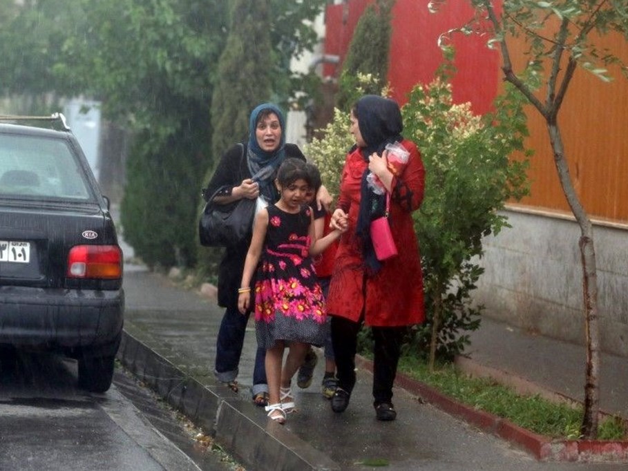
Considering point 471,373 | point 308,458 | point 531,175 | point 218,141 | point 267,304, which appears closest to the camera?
point 308,458

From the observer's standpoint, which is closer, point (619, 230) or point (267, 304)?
point (267, 304)

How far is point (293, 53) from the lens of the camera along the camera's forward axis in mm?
33831

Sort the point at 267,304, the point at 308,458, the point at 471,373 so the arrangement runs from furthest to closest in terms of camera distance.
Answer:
1. the point at 471,373
2. the point at 267,304
3. the point at 308,458

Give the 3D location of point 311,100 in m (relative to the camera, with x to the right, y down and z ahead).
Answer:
(-0.03, -1.82, 36.00)

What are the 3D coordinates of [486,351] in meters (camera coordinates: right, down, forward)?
(1.30, 0.88, 20.15)

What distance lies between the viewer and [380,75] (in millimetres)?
25871

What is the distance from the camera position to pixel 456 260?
16749mm

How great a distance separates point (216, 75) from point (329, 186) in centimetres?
1082

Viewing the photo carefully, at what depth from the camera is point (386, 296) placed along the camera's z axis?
14.0m

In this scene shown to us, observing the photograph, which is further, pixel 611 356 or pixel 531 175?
pixel 531 175

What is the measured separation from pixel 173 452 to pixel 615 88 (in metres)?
7.60

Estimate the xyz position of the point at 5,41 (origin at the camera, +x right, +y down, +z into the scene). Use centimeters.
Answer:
(-698, -440, 6034)

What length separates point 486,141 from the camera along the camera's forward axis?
642 inches

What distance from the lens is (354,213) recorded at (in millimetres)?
14211

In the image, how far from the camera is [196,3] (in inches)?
1259

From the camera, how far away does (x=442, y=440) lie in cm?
1352

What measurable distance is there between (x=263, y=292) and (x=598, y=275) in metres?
6.28

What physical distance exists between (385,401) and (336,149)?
228 inches

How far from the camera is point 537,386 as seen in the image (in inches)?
615

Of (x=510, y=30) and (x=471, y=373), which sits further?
(x=471, y=373)

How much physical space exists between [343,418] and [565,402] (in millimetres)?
1236

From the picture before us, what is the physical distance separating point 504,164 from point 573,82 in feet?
18.2
